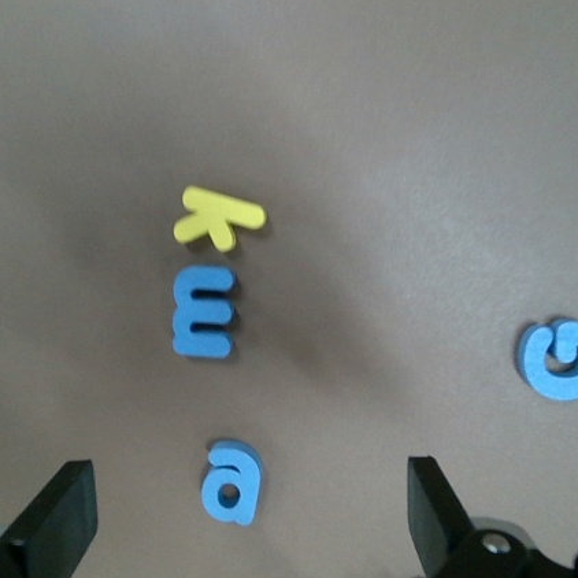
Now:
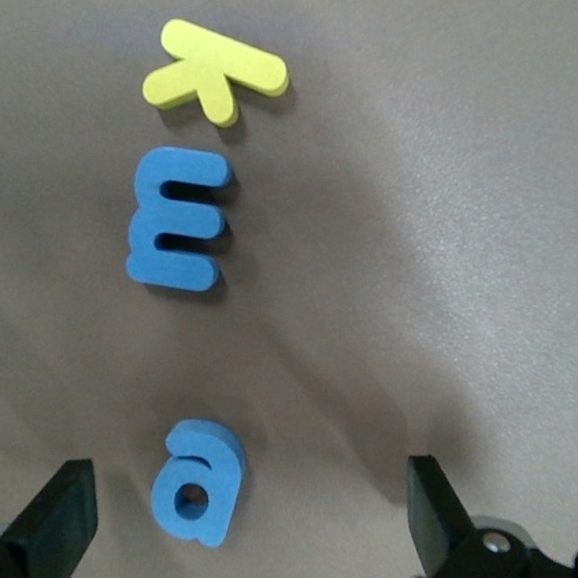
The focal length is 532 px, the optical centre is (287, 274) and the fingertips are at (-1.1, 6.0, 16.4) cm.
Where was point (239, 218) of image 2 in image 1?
[243, 307]
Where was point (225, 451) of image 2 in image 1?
[248, 460]
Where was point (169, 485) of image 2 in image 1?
[212, 486]
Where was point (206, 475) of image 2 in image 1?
[237, 478]
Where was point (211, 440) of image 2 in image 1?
[239, 453]
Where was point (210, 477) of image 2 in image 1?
[239, 479]
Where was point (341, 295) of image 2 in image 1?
[316, 350]
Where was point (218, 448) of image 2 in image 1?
[244, 459]
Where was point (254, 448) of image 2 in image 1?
[267, 457]
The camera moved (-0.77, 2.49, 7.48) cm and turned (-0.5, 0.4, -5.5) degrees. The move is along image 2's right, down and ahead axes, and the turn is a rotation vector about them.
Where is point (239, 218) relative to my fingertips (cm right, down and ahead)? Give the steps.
Match in image 1: (243, 307)
Lens distortion: small
Corrected for the turn = (243, 307) rotated by (0.5, -0.4, 5.5) degrees = (237, 298)
Shift in y = 298 - 218 = 80 px
Pixels from centre = 298 - 274 = 24 px
Depth = (focal length * move down - pixels from centre * move ahead) / shift = (532 * 2.49 - 24 * 7.48) / 80 = (1324.68 - 179.52) / 80 = 1145.16 / 80 = 14.3 cm
Right of the camera = (x - centre x) * depth / focal length = (239 - 287) * 14.3 / 532 = -1.3 cm
Down from the camera = (y - centre y) * depth / focal length = (218 - 274) * 14.3 / 532 = -1.5 cm
From the fingertips = (right, down, depth) - fingertips = (-1.3, -1.5, 14.3) - (-1.1, 6.0, 16.4) = (-0.2, -7.5, -2.1) cm
If I closed now, would that point be between the fingertips? no
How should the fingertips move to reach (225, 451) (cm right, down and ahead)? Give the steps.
Match in image 1: (248, 460)
Lens distortion: small
Corrected for the turn = (248, 460) rotated by (0.5, -0.4, 5.5) degrees = (227, 450)
Shift in x = 227 - 225 = 2 px, too small to triangulate
Depth: about 14.4 cm
Right of the camera = (x - centre x) * depth / focal length = (225 - 287) * 14.4 / 532 = -1.7 cm
Down from the camera = (y - centre y) * depth / focal length = (451 - 274) * 14.4 / 532 = 4.8 cm
From the fingertips = (right, down, depth) - fingertips = (-1.7, 4.8, 14.4) - (-1.1, 6.0, 16.4) = (-0.6, -1.2, -2.0) cm
If I closed now, would that point be between the fingertips? maybe
